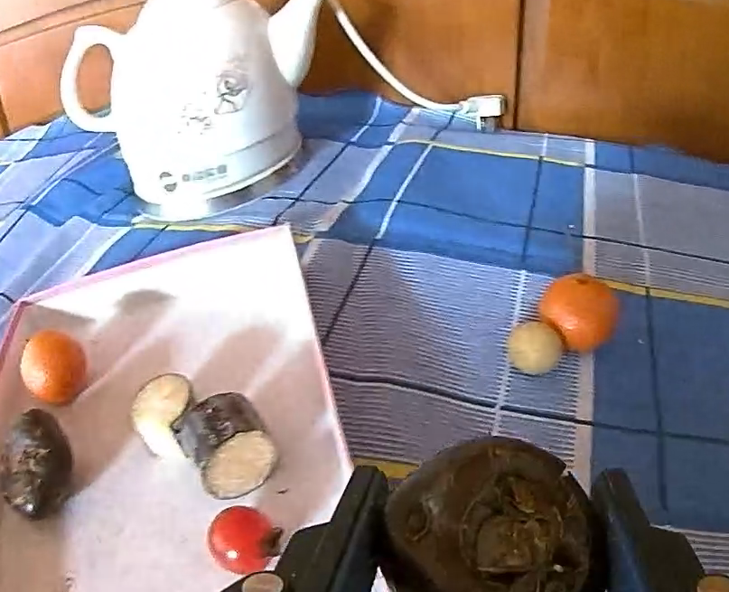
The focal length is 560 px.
Q: camera to the surface at 341,166 distance pls
A: approximately 0.453 metres
Q: In three-dimensional space, how far apart are the surface at 527,355 and the surface at 444,301?
A: approximately 0.069 metres
Q: What's the as-the-crow-flies distance from the surface at 640,219 to the surface at 105,21?
A: approximately 0.629 metres
Q: How far back from the lens is the surface at 105,21?
A: approximately 0.567 metres
